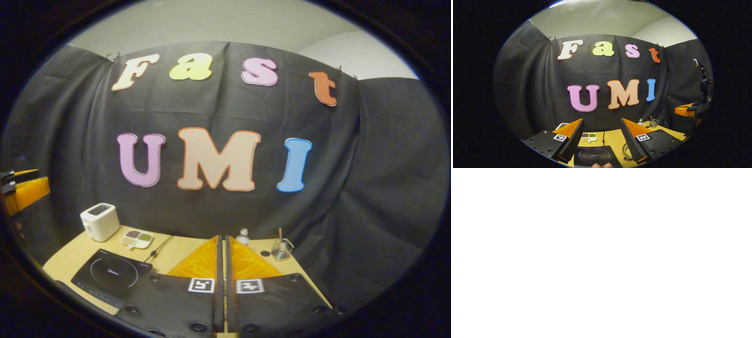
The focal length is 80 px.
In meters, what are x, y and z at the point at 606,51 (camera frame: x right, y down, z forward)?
(0.042, -0.399, 0.692)

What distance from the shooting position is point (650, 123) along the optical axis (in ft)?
1.963

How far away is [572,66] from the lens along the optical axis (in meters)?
0.656

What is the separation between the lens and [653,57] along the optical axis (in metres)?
0.743

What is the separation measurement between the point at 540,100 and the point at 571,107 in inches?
13.68

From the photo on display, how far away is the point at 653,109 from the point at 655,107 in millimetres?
39

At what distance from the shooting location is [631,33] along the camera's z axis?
4.724ft

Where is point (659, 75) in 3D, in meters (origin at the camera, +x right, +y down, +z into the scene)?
(0.733, -0.143, 0.751)

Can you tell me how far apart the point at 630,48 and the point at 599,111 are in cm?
85.9

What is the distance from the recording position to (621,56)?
703 mm

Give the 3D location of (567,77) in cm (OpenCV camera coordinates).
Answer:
(-33.9, -8.0, 64.6)

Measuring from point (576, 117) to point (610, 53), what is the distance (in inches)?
32.46

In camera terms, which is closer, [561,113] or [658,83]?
[561,113]

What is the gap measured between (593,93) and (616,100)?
229mm

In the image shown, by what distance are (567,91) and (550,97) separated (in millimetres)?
225

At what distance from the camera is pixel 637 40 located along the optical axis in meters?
0.748

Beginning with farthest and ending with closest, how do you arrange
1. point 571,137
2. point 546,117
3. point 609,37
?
point 609,37, point 546,117, point 571,137

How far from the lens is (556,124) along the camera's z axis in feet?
2.065

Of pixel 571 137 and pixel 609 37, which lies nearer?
pixel 571 137

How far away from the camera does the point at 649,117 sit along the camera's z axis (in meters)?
0.752

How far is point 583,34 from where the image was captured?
707 millimetres

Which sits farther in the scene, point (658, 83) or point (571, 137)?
point (658, 83)

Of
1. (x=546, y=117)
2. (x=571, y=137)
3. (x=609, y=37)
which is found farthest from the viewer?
(x=609, y=37)
